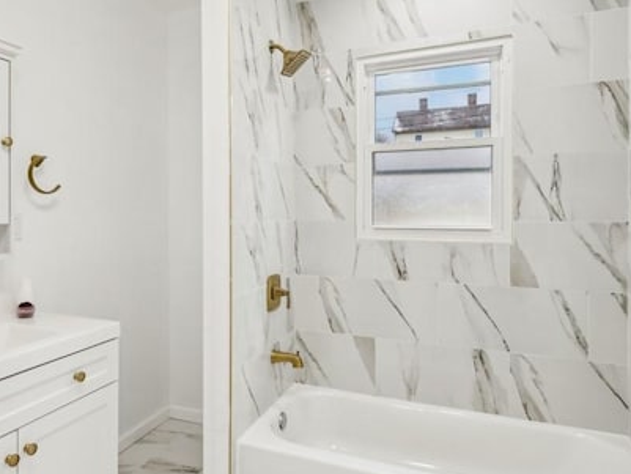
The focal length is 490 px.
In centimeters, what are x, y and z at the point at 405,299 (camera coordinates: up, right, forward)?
(-32, 44, 263)

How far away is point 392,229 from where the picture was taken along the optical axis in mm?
2667

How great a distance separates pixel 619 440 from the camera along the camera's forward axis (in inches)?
91.7

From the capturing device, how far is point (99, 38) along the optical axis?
2.41 meters

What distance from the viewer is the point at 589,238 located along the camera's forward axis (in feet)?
7.82

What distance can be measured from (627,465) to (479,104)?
1644 mm

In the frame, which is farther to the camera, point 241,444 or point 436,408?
point 436,408

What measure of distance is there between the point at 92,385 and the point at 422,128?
6.50ft

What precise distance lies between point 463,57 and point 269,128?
3.39ft

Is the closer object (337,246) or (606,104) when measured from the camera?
(606,104)

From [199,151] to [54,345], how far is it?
1760 mm

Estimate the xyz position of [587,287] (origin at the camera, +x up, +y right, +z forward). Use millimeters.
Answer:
(-216, 1195, 2401)

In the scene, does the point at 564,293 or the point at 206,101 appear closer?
the point at 206,101

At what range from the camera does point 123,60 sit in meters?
2.61

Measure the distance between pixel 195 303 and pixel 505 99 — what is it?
2084mm

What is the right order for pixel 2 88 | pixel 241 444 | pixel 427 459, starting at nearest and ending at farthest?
pixel 2 88 < pixel 241 444 < pixel 427 459

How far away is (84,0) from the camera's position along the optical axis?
90.3 inches

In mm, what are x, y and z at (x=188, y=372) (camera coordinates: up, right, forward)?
(-871, -834, 3116)

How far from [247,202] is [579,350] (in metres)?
1.64

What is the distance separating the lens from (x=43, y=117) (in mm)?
2053

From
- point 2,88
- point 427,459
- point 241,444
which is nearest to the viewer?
point 2,88

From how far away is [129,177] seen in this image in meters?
2.69

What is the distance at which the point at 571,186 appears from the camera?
7.82ft
